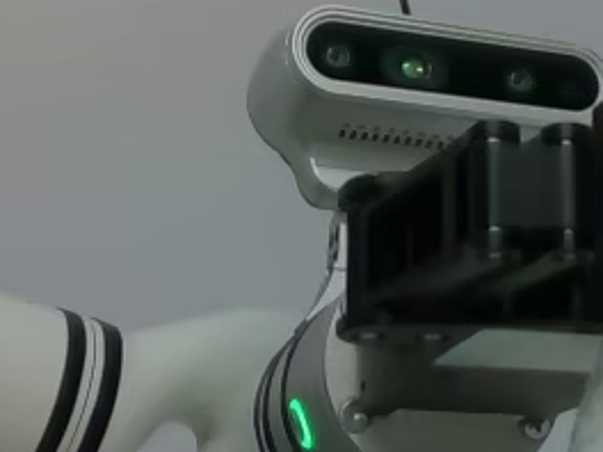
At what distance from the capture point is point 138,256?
0.729m

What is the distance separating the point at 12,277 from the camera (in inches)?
28.64

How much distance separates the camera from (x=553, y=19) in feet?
2.361

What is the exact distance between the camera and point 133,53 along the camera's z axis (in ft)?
2.364

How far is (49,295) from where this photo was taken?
0.728m

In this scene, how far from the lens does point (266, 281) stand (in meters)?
0.733

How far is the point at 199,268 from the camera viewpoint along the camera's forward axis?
731mm

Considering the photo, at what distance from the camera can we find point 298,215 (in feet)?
2.399
